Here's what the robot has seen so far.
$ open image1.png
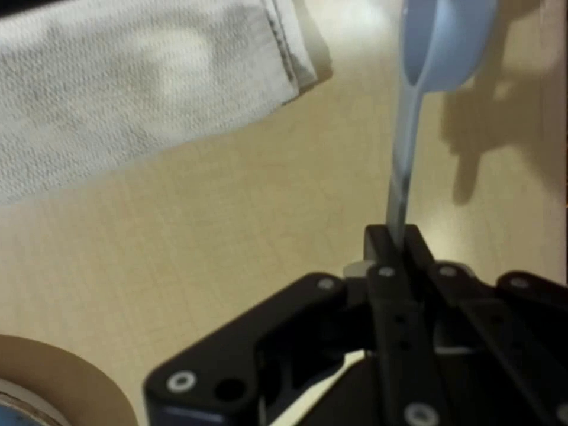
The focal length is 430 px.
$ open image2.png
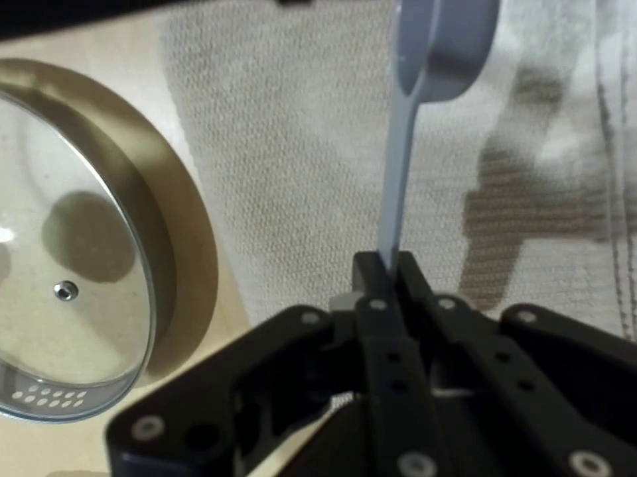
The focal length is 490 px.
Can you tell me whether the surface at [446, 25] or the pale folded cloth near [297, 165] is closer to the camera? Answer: surface at [446, 25]
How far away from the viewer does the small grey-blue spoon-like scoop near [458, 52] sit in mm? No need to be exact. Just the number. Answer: 122
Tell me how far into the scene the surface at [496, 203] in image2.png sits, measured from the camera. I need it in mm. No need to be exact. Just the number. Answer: 207
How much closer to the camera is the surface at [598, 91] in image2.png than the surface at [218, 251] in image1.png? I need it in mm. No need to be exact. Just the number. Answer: 98
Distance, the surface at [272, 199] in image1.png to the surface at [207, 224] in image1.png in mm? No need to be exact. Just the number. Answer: 43
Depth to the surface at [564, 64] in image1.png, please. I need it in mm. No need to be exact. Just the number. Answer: 264
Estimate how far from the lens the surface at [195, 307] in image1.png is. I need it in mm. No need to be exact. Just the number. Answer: 298
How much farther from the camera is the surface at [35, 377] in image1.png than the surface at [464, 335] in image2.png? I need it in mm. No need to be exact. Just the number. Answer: 192
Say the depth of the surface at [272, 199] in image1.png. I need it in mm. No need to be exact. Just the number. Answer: 275
